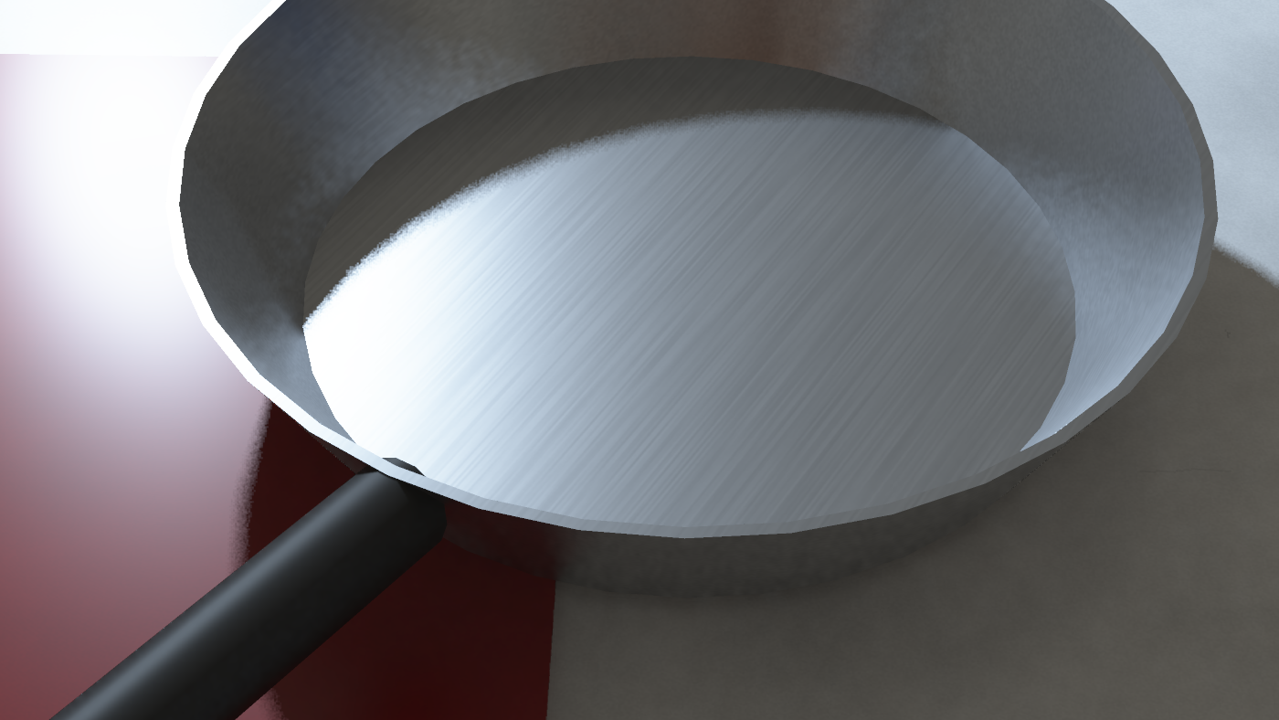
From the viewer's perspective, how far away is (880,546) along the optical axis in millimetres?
530

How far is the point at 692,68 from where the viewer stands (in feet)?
2.217

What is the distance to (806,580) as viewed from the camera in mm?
543

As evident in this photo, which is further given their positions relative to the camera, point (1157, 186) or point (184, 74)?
point (184, 74)

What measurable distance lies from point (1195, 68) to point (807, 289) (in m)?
0.146

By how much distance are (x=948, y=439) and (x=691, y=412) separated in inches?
2.32

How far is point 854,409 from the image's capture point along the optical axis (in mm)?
581

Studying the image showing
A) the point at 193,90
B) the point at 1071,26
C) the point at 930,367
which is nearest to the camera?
the point at 930,367

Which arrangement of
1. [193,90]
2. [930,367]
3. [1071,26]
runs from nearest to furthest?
[930,367]
[1071,26]
[193,90]

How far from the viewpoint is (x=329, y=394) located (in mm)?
586

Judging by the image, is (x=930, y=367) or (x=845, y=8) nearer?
(x=930, y=367)

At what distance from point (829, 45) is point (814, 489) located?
0.515ft

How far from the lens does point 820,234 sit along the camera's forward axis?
0.626 metres

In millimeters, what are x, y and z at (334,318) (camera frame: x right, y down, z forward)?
(-73, -10, 605)

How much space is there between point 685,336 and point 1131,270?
0.344ft

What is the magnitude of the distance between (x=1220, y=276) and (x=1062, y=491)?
87 millimetres

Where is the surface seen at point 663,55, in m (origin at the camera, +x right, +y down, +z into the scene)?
(0.006, -0.082, 0.679)

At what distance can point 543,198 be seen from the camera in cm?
63.7

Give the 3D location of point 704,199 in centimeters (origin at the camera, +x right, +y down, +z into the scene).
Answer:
(1.6, -4.0, 63.6)

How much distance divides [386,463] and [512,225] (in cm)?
13.1

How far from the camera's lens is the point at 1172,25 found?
700 millimetres

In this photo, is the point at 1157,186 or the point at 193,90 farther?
the point at 193,90

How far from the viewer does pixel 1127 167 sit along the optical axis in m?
0.608
